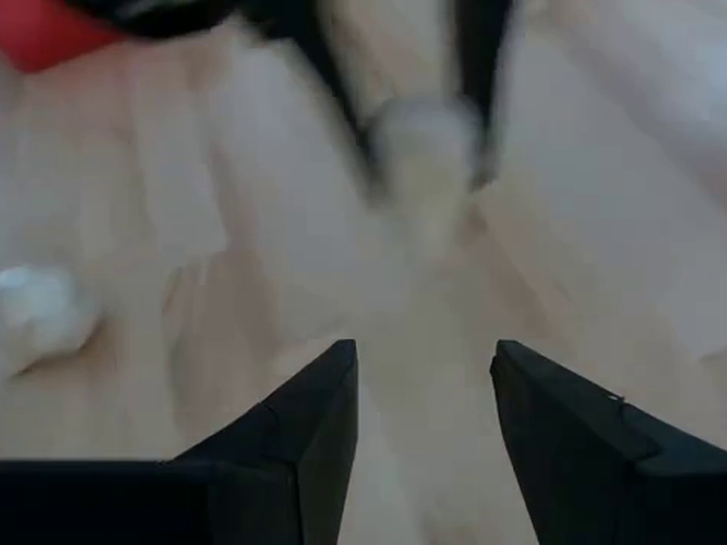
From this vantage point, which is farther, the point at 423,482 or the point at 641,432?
the point at 423,482

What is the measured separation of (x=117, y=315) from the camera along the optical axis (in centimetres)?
28.6

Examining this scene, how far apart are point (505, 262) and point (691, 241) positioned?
0.301 feet

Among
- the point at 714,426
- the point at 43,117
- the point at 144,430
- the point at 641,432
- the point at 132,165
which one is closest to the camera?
the point at 641,432

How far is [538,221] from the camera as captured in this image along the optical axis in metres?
0.261

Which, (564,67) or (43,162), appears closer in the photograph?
(564,67)

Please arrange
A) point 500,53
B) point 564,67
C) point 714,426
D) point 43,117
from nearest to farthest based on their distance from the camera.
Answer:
1. point 500,53
2. point 714,426
3. point 564,67
4. point 43,117

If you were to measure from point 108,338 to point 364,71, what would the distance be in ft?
0.804

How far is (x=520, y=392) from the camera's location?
8.7 centimetres

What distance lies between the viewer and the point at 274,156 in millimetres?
330

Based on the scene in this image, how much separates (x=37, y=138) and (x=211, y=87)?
0.472 feet

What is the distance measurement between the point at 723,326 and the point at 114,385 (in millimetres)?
298

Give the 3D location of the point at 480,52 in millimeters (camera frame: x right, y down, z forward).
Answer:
(38, -71, 157)

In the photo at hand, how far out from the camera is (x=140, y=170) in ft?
1.147

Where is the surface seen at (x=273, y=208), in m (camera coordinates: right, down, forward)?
(-0.055, -0.039, 0.305)

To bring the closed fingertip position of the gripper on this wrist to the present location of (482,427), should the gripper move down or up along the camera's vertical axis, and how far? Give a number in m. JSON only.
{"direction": "down", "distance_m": 0.048}

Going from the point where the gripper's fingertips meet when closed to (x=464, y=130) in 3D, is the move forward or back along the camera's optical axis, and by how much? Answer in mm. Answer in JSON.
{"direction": "forward", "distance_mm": 47}

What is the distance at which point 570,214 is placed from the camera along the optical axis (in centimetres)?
26.0

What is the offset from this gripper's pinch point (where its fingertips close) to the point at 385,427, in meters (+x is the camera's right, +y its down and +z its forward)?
(-0.006, 0.050, 0.112)

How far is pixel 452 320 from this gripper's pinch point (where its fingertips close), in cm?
13.6

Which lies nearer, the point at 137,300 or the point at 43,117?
the point at 137,300

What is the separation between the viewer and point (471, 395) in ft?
0.720

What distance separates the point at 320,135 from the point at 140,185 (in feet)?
0.420

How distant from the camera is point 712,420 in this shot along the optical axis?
0.193 m

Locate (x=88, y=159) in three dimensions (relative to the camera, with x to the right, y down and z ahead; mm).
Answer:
(-201, -83, 369)

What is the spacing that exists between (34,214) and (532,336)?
33.6 cm

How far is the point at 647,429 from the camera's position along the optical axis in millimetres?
64
